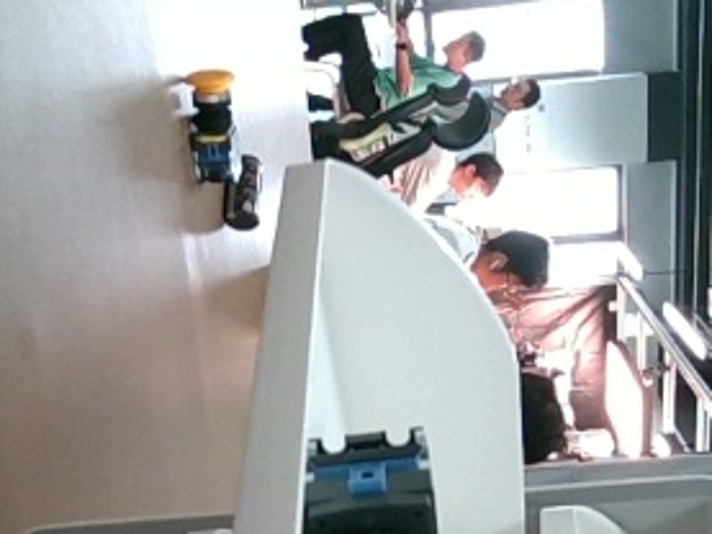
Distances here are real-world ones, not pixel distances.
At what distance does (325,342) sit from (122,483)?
0.924 feet

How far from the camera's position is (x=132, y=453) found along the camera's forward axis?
1.817 ft

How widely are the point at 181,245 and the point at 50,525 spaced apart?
300 millimetres

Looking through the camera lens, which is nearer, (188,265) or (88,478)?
(88,478)

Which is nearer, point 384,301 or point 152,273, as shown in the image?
point 384,301

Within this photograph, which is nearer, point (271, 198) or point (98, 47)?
point (98, 47)

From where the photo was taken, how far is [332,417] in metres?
0.287

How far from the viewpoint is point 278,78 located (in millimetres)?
1235

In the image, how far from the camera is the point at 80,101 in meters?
0.523

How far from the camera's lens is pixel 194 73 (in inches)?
29.37

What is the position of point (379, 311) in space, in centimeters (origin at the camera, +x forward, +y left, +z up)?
(30.4, -0.7, -1.4)

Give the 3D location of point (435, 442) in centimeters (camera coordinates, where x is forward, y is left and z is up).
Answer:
(32.2, -2.6, -5.8)

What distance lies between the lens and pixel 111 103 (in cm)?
57.2

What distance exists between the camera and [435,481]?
32.4 centimetres

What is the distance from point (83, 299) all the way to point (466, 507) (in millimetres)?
253

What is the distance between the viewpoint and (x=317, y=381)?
0.914ft

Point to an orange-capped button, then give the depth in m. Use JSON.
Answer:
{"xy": [214, 139], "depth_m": 0.746}

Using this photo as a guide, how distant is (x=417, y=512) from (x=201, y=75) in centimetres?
59.1
